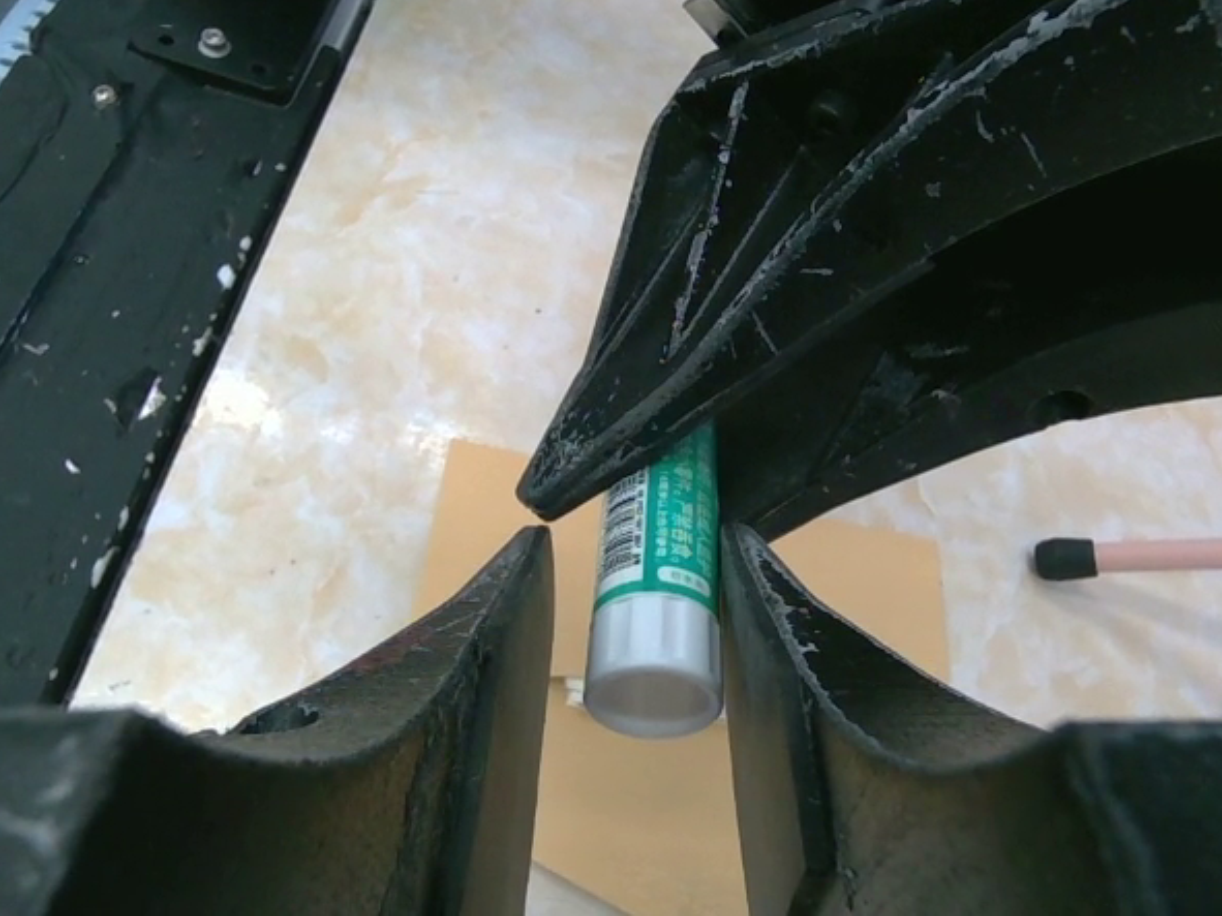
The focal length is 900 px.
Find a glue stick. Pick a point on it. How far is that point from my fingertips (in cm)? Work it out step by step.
Where the fingertips would meet: at (636, 549), depth: about 14.9 cm
Glue stick: at (650, 697), depth: about 12.2 cm
Forward = object depth - fingertip depth = 12.2 - 14.9 = -2.7 cm
Right of the fingertips: about 0.3 cm
Down from the fingertips: about 1.7 cm
Distance = sqrt(forward^2 + right^2 + down^2) = sqrt((-2.7)^2 + 0.3^2 + 1.7^2) = 3.2 cm
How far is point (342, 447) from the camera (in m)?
0.343
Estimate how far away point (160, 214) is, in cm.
36.2
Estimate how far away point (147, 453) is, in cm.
31.9
